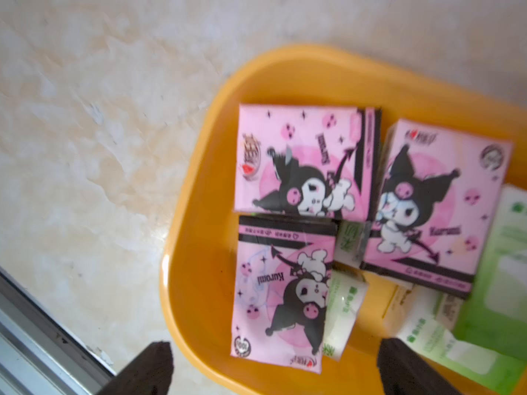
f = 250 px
**Using clock directions with 12 straight ahead, is the pink tissue pack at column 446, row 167 nearer 3 o'clock or 9 o'clock for someone in front of the camera facing it?**
9 o'clock

**Where should a robot be, left or right of the black cartoon character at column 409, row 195, to push it away from the side edge of the picture it's nearest?**
Right

**To centre the pink tissue pack, which direction would be counterproductive to pan, right or left?**
Left

